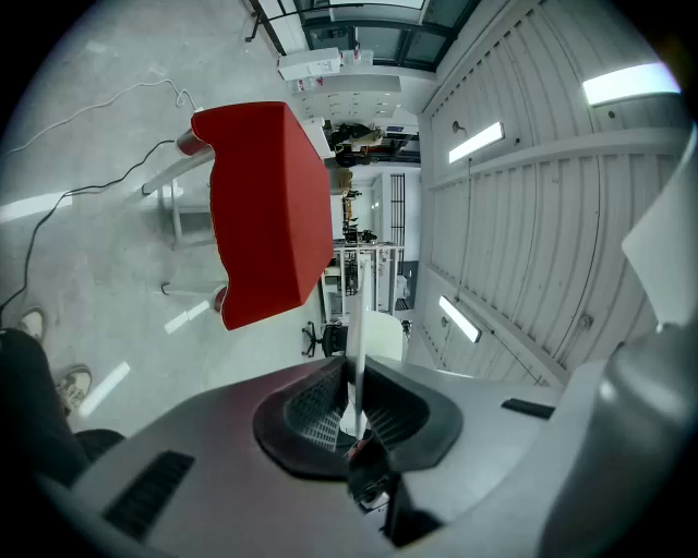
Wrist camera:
1. Estimate how far from the lens the surface at <396, 164> is.
A: 11 ft
B: 6 ft
C: 20 ft
C
2. how far away is the surface at <388, 205> from the camera in this shot
A: 44 ft
B: 22 ft
C: 16 ft
D: 31 ft
B
3. Does the camera see the surface at <278, 198> at a greater distance than the surface at <493, 256>?
A: No
B: Yes
A
4. hey which is further back, the surface at <247, 149> or the surface at <297, 334>
A: the surface at <247, 149>
B: the surface at <297, 334>
B
